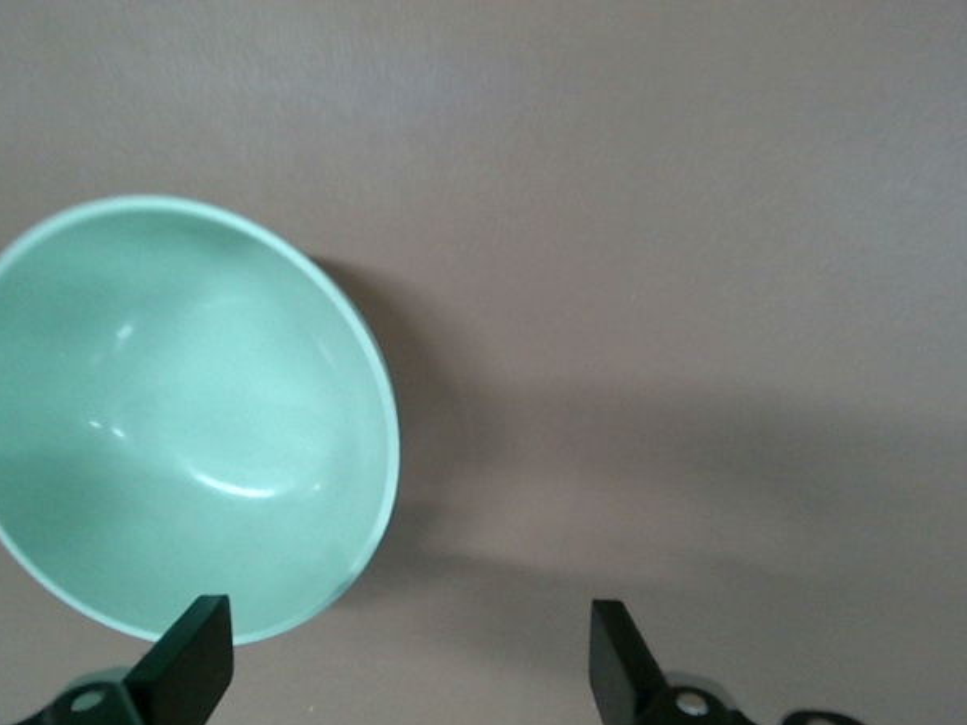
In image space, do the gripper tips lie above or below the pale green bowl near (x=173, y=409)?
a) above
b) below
b

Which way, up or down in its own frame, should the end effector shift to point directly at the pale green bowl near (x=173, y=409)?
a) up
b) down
a

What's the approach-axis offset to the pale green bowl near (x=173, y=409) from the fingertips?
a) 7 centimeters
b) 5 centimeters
a

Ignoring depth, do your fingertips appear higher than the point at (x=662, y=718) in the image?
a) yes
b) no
a

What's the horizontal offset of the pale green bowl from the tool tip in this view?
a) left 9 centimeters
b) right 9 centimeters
a

